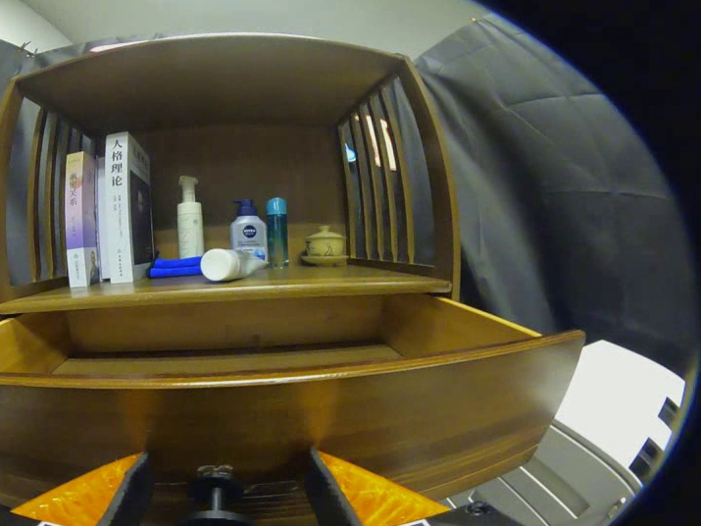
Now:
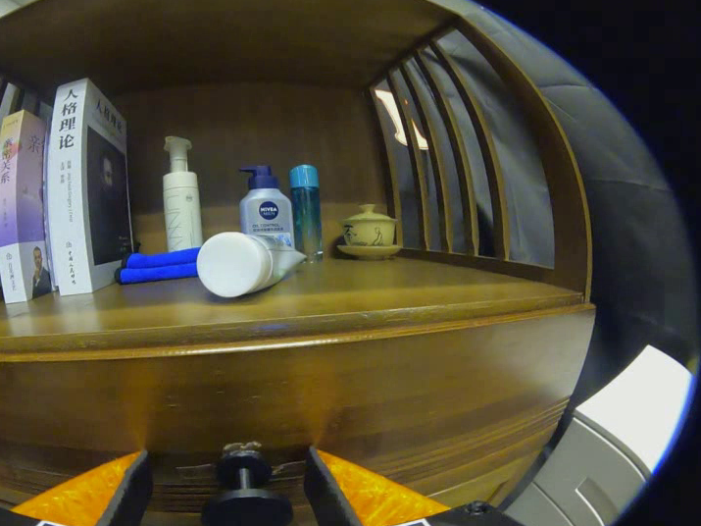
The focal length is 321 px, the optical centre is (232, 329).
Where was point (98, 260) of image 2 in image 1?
[136, 262]
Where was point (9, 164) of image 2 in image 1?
[75, 192]
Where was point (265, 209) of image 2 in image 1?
[247, 230]
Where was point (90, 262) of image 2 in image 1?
[132, 263]
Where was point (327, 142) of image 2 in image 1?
[301, 171]
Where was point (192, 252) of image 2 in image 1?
[197, 259]
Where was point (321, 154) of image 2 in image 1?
[295, 180]
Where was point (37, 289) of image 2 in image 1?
[92, 279]
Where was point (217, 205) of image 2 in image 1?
[215, 225]
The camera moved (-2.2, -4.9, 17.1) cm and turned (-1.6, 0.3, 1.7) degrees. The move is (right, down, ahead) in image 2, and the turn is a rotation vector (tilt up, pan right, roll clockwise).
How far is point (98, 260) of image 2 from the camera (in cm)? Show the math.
Match in image 1: (136, 262)
Lens distortion: too large to triangulate
Depth ≈ 28.7 cm
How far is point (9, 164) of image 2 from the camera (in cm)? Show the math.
Match in image 1: (75, 192)
Lens distortion: too large to triangulate
Depth ≈ 21.5 cm
